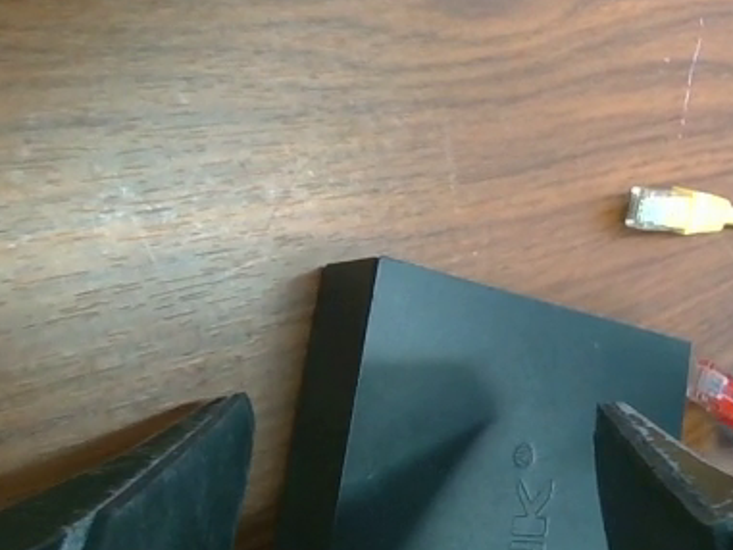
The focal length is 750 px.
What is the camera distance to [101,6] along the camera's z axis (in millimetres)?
153

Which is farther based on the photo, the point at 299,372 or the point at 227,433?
the point at 299,372

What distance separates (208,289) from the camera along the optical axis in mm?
159

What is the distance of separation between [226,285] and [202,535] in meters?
0.056

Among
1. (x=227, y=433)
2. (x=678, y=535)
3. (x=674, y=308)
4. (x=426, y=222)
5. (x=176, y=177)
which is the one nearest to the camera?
(x=678, y=535)

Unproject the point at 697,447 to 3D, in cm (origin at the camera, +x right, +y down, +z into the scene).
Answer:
(10.6, 5.5, 22.8)

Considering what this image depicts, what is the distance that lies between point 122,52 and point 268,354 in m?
0.067

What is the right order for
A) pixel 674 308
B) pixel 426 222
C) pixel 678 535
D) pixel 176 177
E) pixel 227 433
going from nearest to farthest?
pixel 678 535
pixel 227 433
pixel 176 177
pixel 426 222
pixel 674 308

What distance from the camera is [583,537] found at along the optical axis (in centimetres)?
17.1

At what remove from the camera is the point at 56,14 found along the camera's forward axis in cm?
14.9

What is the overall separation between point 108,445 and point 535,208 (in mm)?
120

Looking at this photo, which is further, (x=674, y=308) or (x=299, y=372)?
(x=674, y=308)

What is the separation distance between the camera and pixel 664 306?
0.225 metres

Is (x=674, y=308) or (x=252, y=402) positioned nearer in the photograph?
(x=252, y=402)

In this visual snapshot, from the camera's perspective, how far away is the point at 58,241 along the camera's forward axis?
14.7cm

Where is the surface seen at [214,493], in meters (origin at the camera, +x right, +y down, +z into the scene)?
(-0.025, 0.036, 0.128)

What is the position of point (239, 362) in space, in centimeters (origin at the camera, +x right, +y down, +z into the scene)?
(-2.6, 1.8, 16.1)

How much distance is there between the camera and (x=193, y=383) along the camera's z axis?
156mm

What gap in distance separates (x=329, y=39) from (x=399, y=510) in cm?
10.6

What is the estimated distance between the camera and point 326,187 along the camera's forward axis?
0.567 feet

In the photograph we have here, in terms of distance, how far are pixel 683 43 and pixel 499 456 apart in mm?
158

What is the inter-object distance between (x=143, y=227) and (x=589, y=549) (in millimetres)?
123

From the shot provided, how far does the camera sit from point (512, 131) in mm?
200
